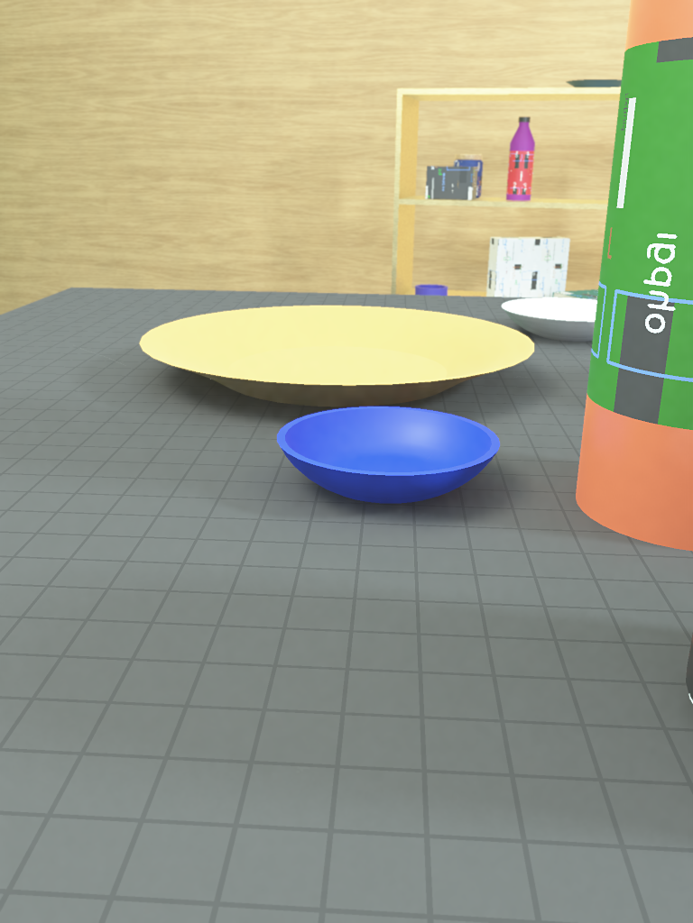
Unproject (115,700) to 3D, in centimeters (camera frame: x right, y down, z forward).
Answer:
(-5.3, 5.5, 19.4)

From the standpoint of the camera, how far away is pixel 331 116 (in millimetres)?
2906

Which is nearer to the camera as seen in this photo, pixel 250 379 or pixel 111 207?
pixel 250 379

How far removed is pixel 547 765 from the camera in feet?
0.575

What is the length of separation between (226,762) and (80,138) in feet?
11.056

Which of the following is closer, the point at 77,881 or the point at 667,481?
the point at 77,881

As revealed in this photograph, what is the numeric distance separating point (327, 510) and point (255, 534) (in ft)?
0.103

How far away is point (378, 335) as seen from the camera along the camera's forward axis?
55.3 centimetres

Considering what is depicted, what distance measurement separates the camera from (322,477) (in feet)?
0.958

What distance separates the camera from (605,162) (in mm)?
2743

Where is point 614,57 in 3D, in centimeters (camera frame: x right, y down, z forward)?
(83.0, -125.6, 264.2)

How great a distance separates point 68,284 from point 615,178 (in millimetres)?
3361

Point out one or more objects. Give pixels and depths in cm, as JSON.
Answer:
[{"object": "plate", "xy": [337, 352], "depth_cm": 52.7}]

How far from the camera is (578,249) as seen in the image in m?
2.847

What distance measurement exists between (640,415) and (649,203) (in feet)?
0.212

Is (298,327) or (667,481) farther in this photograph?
(298,327)

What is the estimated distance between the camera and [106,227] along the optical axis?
3239mm

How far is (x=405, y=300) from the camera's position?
0.753m
